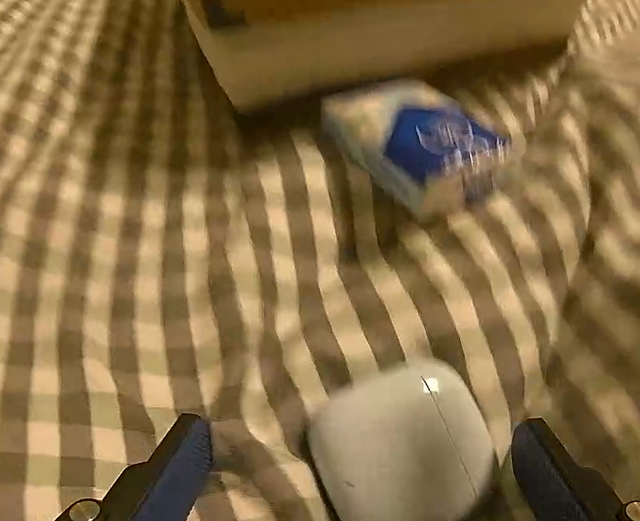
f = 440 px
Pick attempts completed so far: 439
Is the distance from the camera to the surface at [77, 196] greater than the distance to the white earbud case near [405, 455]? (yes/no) Yes
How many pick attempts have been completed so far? So far, 439 pick attempts have been completed.
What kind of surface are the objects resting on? They are resting on a rumpled checkered cloth.
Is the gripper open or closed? The gripper is open, with its two fingers spread apart.
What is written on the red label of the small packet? The small packet's label is blue rather than red, and its writing is too blurry to read.
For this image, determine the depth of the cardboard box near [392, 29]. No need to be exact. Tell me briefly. The depth of the cardboard box near [392, 29] is 0.18 m.
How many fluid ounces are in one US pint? 16 fluid ounces
